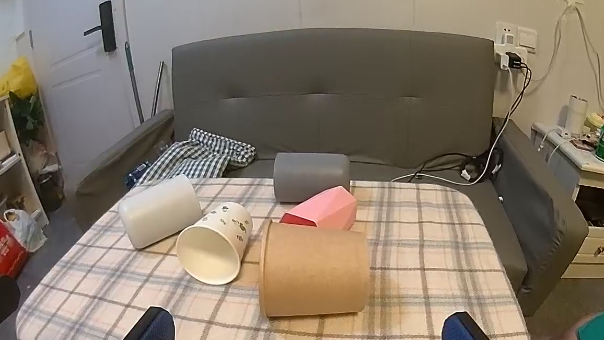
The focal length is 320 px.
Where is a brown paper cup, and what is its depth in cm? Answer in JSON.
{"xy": [314, 271], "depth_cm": 24.5}
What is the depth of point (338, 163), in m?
0.427
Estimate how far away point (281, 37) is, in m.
0.945
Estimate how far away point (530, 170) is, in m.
0.679
